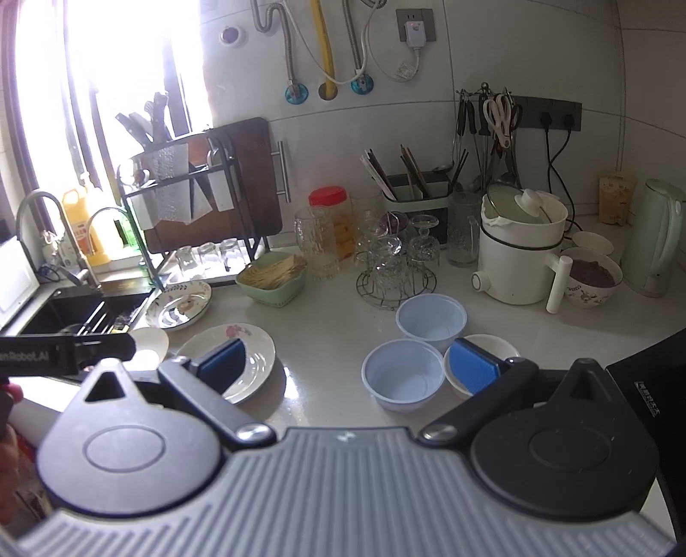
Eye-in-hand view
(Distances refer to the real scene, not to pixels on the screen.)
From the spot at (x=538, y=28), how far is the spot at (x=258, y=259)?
936 mm
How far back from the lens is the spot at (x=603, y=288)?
424 mm
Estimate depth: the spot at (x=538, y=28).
532 mm
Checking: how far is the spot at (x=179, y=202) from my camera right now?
631 mm
